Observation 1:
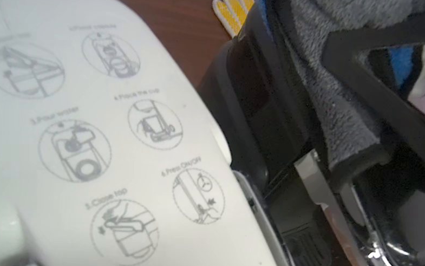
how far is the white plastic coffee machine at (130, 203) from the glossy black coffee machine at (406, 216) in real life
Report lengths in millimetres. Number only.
157

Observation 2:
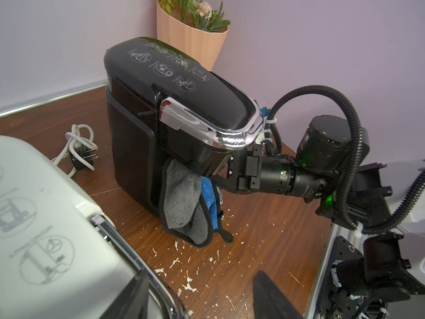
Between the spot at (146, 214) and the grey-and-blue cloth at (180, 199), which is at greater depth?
spot at (146, 214)

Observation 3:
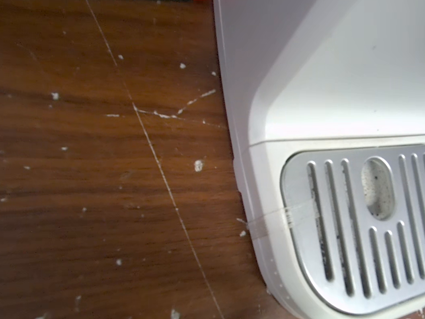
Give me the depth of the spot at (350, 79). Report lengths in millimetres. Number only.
95

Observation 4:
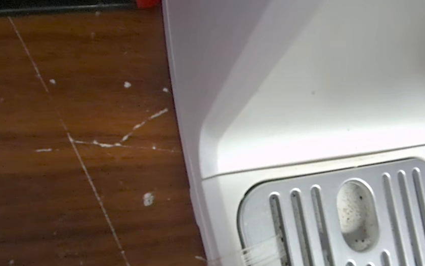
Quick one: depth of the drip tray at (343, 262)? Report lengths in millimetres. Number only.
126

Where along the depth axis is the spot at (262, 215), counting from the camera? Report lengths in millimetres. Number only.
124

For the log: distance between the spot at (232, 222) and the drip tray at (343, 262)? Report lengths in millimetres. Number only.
49

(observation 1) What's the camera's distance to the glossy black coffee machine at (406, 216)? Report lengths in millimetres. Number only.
197

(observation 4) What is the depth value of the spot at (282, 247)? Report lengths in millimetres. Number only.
123

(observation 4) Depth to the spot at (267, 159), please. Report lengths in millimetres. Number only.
129

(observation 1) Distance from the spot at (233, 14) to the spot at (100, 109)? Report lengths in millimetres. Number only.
493

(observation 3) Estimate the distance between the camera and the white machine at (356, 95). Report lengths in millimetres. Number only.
104

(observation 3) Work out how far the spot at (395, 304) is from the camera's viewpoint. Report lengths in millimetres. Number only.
107

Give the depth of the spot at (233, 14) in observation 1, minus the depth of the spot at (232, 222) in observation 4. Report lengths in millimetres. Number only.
484

